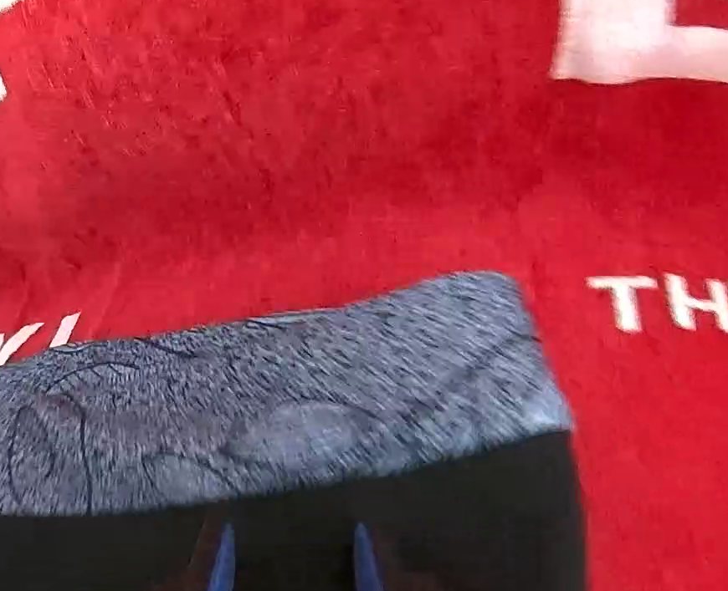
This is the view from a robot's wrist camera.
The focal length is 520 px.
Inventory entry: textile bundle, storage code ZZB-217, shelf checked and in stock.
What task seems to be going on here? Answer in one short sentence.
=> A gripper seems to be reaching for or handling a piece of cloth.
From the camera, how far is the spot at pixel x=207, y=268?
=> 25.5 centimeters
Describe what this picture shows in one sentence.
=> A piece of speckled grey and black material lies on a red cloth printed with white letters, with two blue tips visible at the bottom edge.
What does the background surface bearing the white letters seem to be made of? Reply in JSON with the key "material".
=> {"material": "fabric"}
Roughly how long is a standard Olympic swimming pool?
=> 50 metres
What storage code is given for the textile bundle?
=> ZZB-217
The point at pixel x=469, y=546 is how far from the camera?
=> 14.3 centimeters
